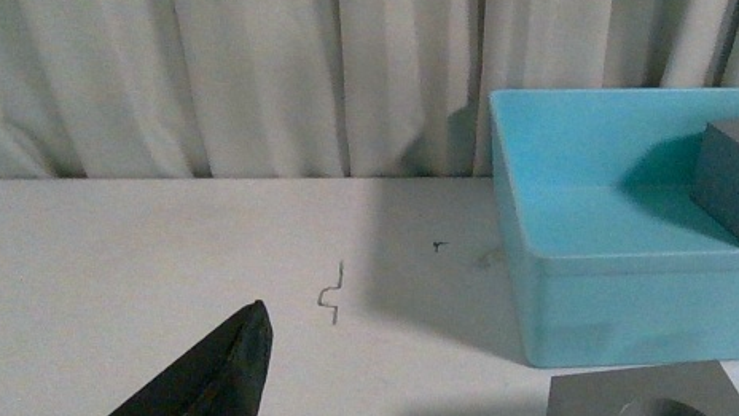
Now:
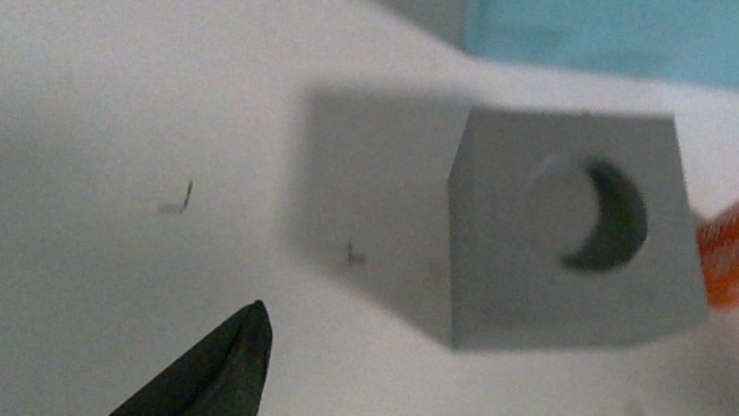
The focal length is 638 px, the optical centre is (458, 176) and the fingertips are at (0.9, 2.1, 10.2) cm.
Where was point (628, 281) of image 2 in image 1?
out of view
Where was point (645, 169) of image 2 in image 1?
[709, 402]
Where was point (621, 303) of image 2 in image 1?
out of view
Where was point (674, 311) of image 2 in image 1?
out of view
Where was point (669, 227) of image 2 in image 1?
out of view
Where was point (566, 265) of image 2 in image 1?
out of view
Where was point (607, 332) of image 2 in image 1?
out of view
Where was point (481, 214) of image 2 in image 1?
out of view
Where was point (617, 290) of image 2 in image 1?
out of view
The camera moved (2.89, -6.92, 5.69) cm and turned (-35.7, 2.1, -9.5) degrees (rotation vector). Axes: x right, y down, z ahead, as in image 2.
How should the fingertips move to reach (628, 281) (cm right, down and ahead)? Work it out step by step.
In image 1: out of view, so can't triangulate
Depth ≈ 24.2 cm
Right of the camera = (x - centre x) × depth / focal length = (628 - 458) × 24.2 / 638 = 6.4 cm
Down from the camera = (y - centre y) × depth / focal length = (281 - 176) × 24.2 / 638 = 4.0 cm
Offset = (right, down, depth) - fingertips = (6.4, 4.0, 24.2) - (0.9, 2.1, 10.2) = (5.5, 1.9, 14.0) cm
If I closed now, would that point be between the fingertips? no
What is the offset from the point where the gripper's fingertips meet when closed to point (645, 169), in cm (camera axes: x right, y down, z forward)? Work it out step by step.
In image 1: (709, 402)
Lens distortion: small
Corrected for the turn = (709, 402) rotated by (35.7, -2.1, 9.5) degrees = (668, 28)
Disparity in y = 28 - 169 = -141 px
Pixels from centre = 28 - 176 = -148 px
Depth = (focal length × move down - pixels from centre × move ahead) / disparity = (638 × (-6.92) - (-148) × 5.69) / (-141) = (-4414.96 - (-842.12)) / (-141) = -3572.84 / (-141) = 25.3 cm
Right of the camera = (x - centre x) × depth / focal length = (645 - 458) × 25.3 / 638 = 7.4 cm
Down from the camera = (y - centre y) × depth / focal length = (169 - 176) × 25.3 / 638 = -0.3 cm
Offset = (right, down, depth) - fingertips = (7.4, -0.3, 25.3) - (0.9, 2.1, 10.2) = (6.5, -2.4, 15.1) cm
If I closed now, would that point be between the fingertips? no
